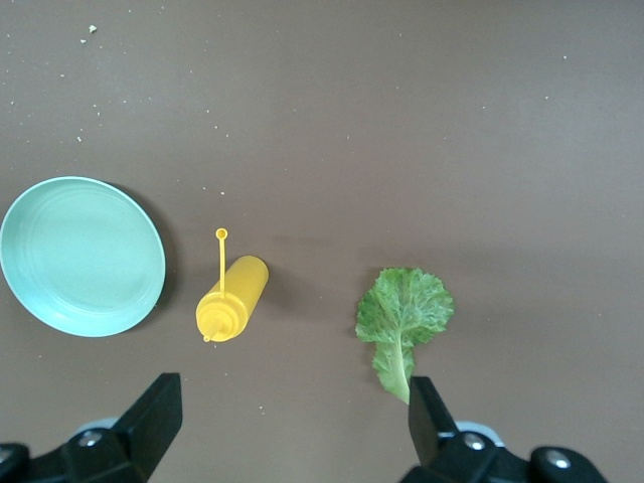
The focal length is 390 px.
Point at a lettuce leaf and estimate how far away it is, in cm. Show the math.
Location: (406, 309)
Edges: (375, 369), (423, 272)
Size in pixels = sqrt((423 - 375)^2 + (369 - 272)^2) = 108 px
True size: about 13.7 cm
Distance = focal length * true size / size in pixels = 390 * 13.7 / 108 = 49.5 cm
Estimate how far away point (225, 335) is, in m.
0.349
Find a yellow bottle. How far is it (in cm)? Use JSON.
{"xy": [224, 309], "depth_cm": 34.4}
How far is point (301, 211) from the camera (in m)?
0.476
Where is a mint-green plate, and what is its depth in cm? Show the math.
Location: (84, 261)
Edges: (82, 178), (82, 335)
Size in pixels = 335 - 178 = 157 px
True size: about 19.7 cm
Distance = focal length * true size / size in pixels = 390 * 19.7 / 157 = 48.9 cm
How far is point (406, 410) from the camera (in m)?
0.535
